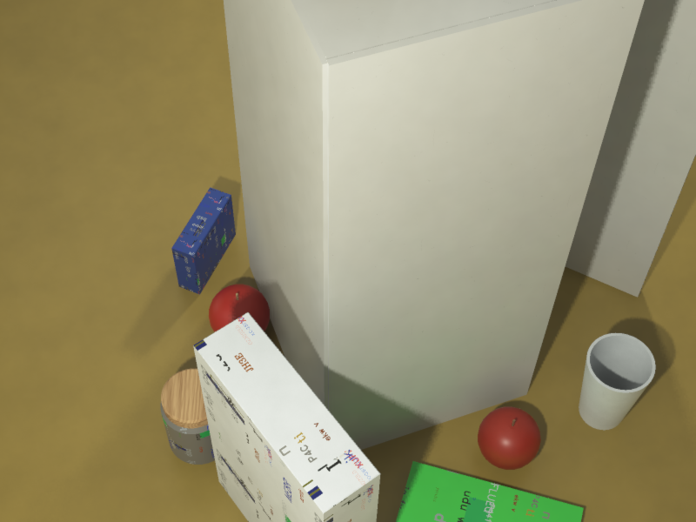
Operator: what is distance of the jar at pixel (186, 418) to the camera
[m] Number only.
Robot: 1.09
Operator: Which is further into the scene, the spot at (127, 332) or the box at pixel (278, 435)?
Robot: spot at (127, 332)
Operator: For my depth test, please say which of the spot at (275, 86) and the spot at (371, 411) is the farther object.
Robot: spot at (371, 411)
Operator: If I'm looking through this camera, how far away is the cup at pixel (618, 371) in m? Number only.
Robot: 1.19
